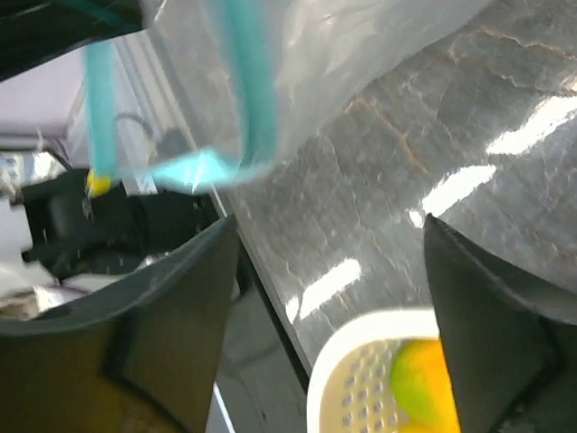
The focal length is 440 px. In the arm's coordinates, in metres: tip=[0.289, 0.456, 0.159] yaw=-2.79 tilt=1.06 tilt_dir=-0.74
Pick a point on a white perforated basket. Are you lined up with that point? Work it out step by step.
White perforated basket: at (349, 402)
Spot straight below the gripper: (486, 205)
Error right in the image ≈ -0.056 m
Error up in the image ≈ -0.110 m
Image right, in the arm's axes = (cos(yaw), sin(yaw)) = (cos(-2.79), sin(-2.79)) = (-0.939, -0.344)
Image up, in the arm's axes = (-sin(yaw), cos(yaw)) = (0.344, -0.939)
Move = error right * image right + error up * image up = -0.056 * (-0.939, -0.344) + (-0.110) * (0.344, -0.939) = (0.015, 0.123) m
Goal = tip + move = (0.289, 0.456) + (0.015, 0.123) = (0.304, 0.579) m
Distance to move = sqrt(0.015^2 + 0.123^2) = 0.124 m
Lined up (within 0.02 m)? 0.124 >= 0.02, so no
